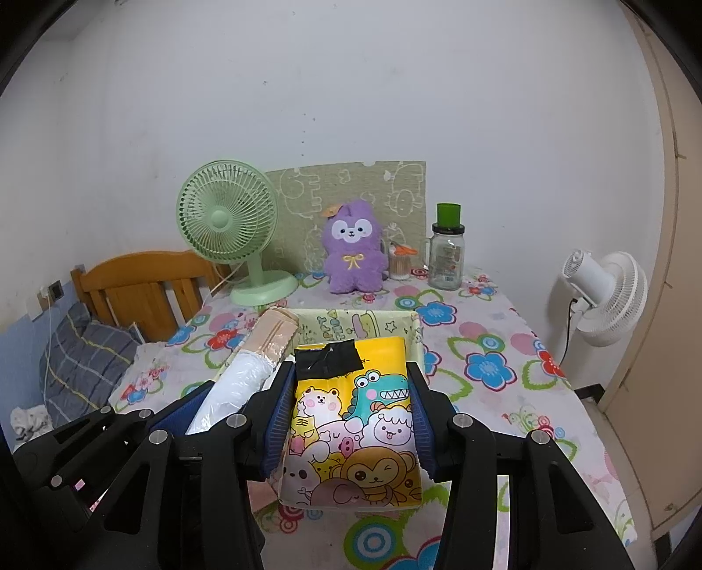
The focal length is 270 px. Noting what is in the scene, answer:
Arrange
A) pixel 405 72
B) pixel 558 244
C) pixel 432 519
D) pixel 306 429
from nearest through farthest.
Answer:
pixel 306 429
pixel 432 519
pixel 405 72
pixel 558 244

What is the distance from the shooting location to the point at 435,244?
55.0 centimetres

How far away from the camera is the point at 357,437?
0.292ft

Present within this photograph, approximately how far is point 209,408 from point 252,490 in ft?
0.564

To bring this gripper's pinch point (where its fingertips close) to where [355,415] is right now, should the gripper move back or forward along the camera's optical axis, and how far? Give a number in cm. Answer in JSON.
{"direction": "back", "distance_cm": 3.4}

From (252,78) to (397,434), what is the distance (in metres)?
0.787

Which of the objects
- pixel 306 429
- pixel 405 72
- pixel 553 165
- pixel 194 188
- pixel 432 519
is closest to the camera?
pixel 306 429

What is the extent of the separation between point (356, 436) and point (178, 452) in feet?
0.202

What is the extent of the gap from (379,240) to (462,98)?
43.5 cm

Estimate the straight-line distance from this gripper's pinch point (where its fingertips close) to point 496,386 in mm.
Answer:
279

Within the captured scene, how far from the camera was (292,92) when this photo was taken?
513 millimetres

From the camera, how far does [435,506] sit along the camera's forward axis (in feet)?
0.612

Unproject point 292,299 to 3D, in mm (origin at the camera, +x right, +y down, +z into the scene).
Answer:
(-124, -2, 590)

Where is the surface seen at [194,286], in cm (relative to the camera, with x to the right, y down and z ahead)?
(-48.9, -4.4, 75.5)

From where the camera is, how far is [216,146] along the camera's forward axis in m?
0.581

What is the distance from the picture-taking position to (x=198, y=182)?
16.53 inches

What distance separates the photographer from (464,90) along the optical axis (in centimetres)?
47.4

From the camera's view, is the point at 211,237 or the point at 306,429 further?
the point at 211,237

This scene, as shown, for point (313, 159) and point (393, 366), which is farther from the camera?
point (313, 159)

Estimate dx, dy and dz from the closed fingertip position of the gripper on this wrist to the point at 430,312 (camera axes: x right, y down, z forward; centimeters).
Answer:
(15.3, -1.3, 36.3)

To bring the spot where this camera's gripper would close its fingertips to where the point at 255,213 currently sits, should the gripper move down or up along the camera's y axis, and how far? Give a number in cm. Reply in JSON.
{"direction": "up", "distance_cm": 19.7}

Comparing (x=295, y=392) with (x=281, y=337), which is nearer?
(x=295, y=392)

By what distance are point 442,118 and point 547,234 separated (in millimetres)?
442

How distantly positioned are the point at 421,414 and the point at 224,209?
484 millimetres

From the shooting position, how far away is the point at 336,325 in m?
0.334

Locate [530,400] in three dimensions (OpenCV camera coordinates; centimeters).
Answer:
(23.6, 13.0, 27.6)

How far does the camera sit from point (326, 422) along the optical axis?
9.5 cm
